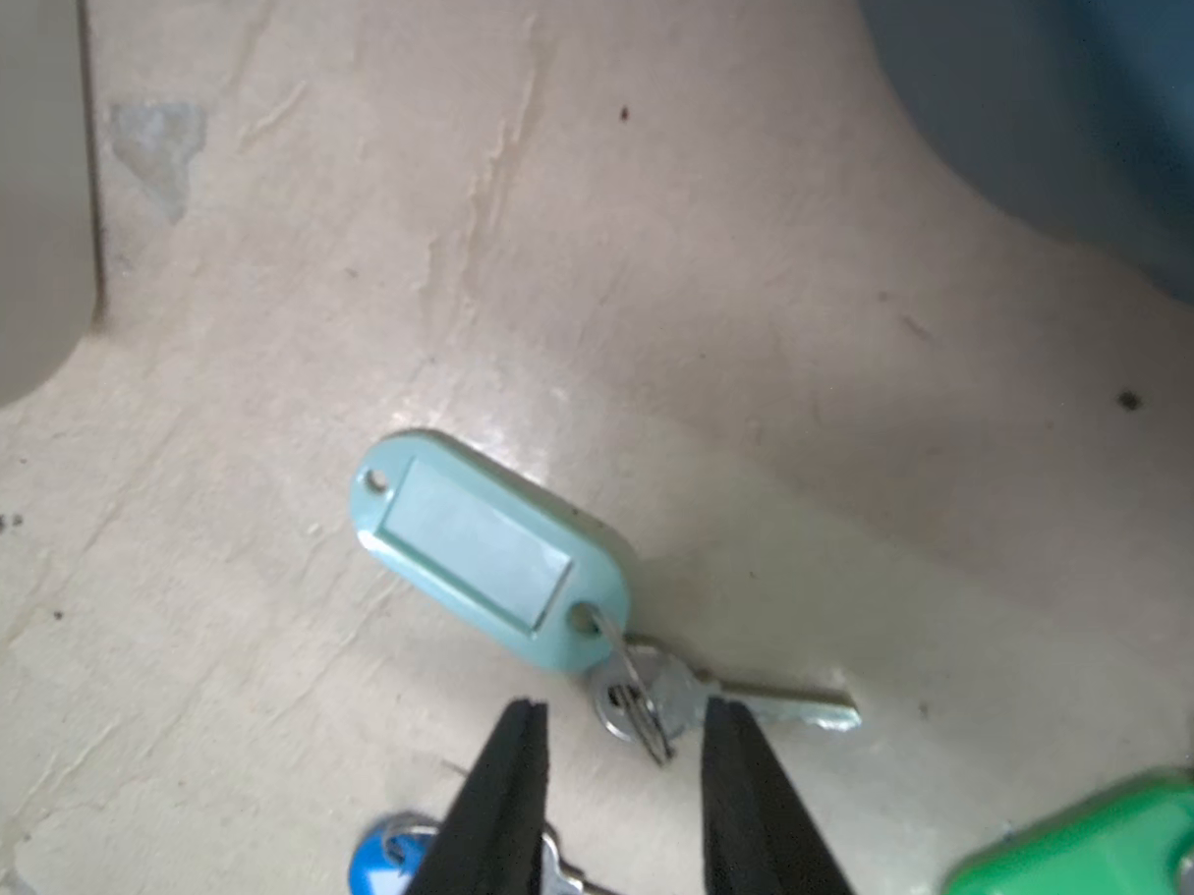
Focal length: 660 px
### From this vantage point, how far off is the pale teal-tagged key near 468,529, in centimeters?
about 10.5 centimeters

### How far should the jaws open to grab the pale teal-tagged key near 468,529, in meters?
about 0.024 meters

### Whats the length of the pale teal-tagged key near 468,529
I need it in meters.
about 0.043 meters

